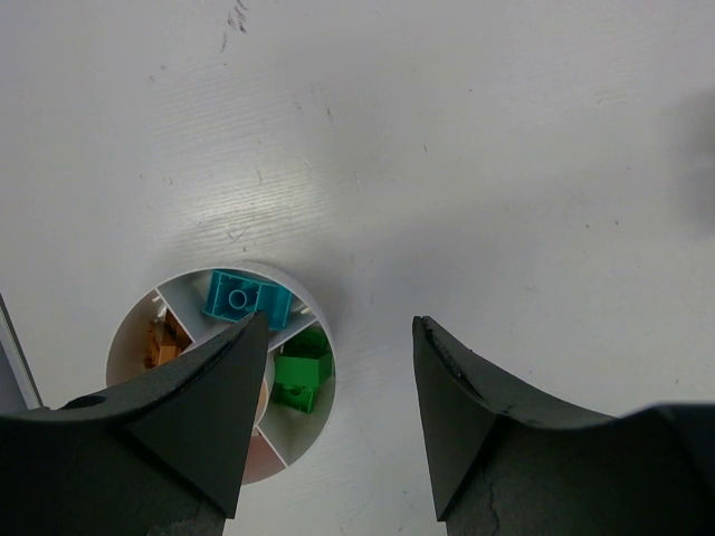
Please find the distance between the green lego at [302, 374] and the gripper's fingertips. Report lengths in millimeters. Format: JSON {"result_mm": 160}
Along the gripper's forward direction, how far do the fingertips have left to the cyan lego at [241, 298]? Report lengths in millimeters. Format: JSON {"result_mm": 97}
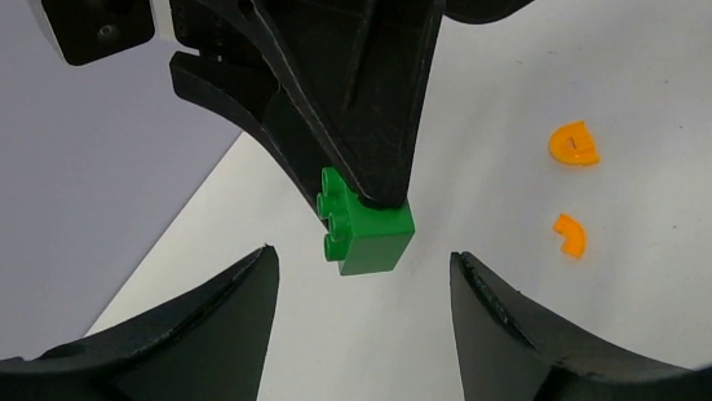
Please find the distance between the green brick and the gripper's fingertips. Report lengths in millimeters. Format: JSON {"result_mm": 8}
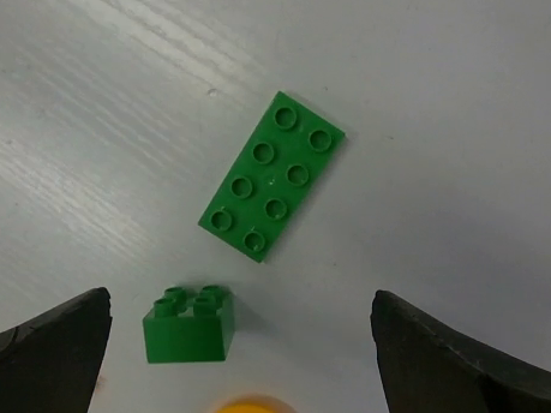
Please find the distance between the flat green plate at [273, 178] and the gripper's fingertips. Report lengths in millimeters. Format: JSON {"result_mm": 62}
